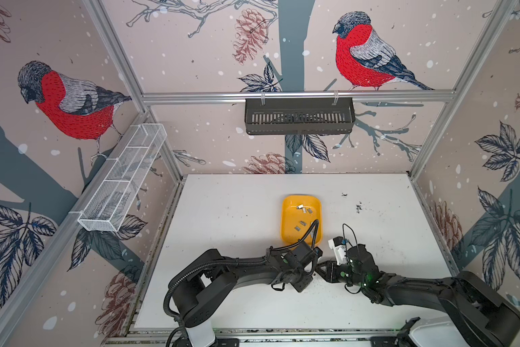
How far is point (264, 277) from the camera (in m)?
0.594
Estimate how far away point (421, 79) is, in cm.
92.0
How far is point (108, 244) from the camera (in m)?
0.801
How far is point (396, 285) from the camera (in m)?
0.614
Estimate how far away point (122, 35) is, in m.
0.798
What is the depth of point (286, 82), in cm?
94.5
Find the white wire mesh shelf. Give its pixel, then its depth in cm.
(122, 174), 80.6 cm
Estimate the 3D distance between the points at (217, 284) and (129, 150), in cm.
64.3
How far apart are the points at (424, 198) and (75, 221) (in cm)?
133.7
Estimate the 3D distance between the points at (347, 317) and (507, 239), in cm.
53.4
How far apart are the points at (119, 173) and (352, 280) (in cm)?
81.0
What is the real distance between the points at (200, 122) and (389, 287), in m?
0.939
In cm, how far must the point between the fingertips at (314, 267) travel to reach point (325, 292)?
9.4
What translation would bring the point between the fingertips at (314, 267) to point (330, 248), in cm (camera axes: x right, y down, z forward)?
4.7, -7.6, -4.1
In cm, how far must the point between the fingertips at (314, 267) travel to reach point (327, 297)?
11.2
